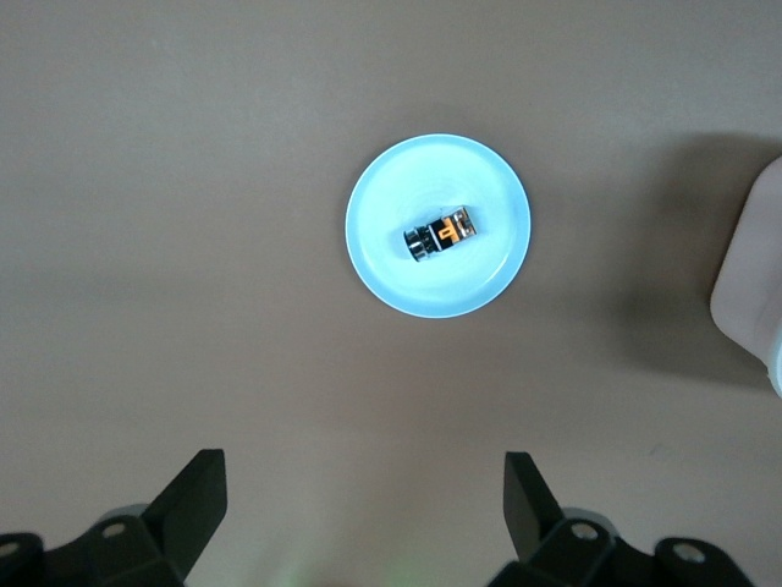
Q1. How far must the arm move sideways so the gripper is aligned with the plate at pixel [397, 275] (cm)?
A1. 1.3 cm right

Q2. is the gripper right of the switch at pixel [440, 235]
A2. No

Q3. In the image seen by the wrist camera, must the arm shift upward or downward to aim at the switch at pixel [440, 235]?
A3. Up

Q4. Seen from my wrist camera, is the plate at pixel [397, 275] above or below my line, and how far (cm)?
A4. 5.6 cm up

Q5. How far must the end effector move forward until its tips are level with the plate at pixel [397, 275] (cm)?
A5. 35.1 cm

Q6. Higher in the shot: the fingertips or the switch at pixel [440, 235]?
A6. The switch at pixel [440, 235]

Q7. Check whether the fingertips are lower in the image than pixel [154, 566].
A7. No

